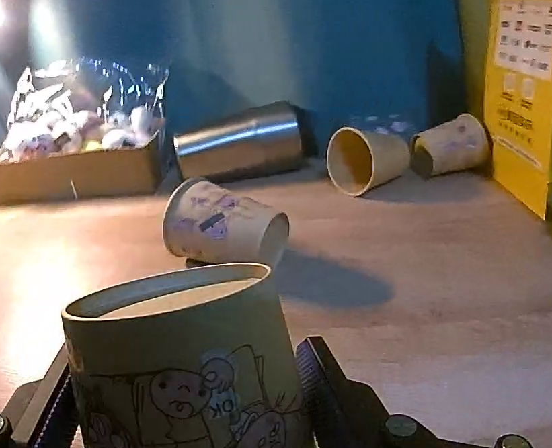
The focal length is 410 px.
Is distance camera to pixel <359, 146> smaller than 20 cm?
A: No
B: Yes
A

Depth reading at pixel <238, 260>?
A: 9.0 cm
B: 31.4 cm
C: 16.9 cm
B

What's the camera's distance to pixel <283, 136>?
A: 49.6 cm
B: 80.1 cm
A

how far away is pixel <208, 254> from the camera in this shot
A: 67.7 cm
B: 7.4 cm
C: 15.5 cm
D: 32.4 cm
D

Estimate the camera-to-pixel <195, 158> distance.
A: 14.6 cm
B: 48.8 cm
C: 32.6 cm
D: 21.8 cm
B

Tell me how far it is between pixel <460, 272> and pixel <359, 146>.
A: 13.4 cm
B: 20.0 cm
B

